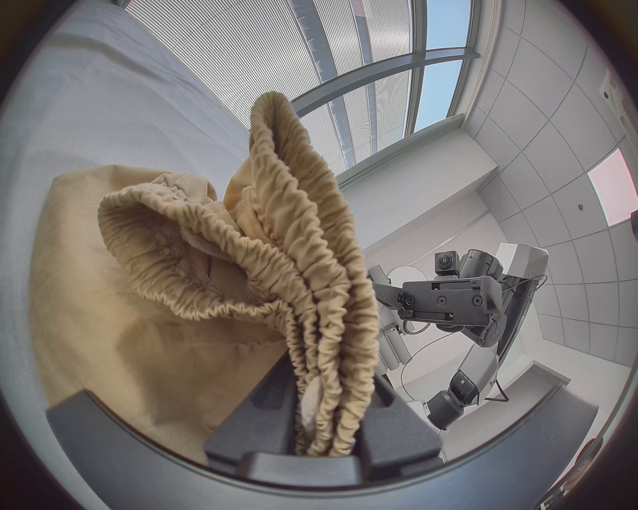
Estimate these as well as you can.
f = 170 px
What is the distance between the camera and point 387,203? 1.876 m
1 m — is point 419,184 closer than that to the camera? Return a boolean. false
